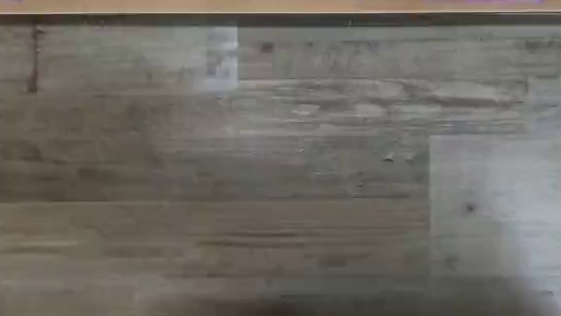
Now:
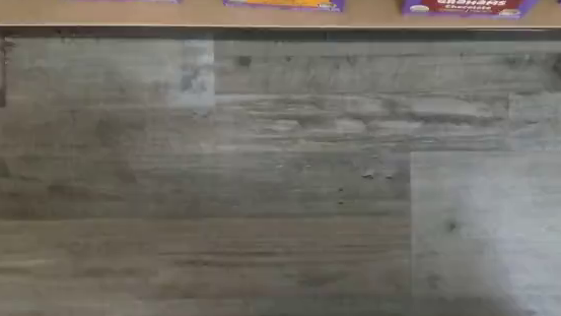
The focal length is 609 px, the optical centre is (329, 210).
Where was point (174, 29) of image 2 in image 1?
[199, 16]
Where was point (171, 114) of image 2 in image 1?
[196, 99]
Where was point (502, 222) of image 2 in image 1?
[520, 204]
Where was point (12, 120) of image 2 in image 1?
[44, 105]
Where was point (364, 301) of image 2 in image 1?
[383, 281]
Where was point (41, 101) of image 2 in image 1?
[71, 86]
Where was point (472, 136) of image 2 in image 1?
[491, 120]
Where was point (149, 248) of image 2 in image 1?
[176, 229]
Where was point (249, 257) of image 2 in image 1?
[271, 238]
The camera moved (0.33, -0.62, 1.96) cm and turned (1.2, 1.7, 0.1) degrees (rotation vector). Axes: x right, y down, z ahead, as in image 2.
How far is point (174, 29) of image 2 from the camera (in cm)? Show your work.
Match in image 1: (199, 16)
Lens distortion: small
Without the rotation = (199, 16) rotated by (-1.2, -1.7, -0.1) degrees = (181, 29)
Disparity in x = 181 - 174 = 7 px, too small to triangulate
Depth ≈ 77.9 cm
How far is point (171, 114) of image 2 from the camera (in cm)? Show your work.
Match in image 1: (196, 99)
Lens distortion: small
Without the rotation = (196, 99) rotated by (-1.2, -1.7, -0.1) degrees = (177, 112)
Disparity in x = 177 - 171 = 6 px, too small to triangulate
Depth ≈ 77.7 cm
